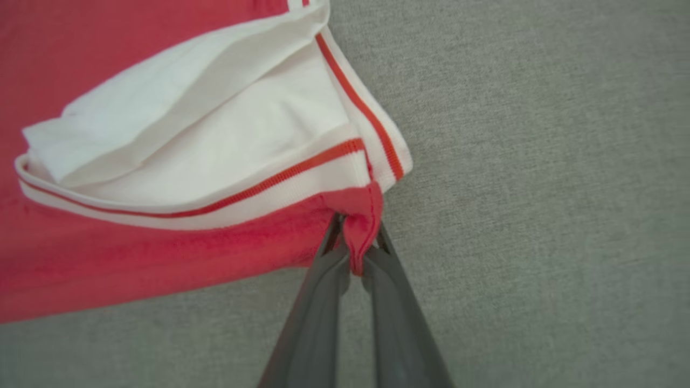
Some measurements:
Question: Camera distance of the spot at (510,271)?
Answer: 116 millimeters

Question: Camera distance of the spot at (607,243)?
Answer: 115 millimeters

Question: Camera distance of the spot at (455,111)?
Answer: 125 millimeters

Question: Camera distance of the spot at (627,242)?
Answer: 115 millimeters

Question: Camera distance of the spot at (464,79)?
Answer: 128 millimeters

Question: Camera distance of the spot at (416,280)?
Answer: 116 millimeters

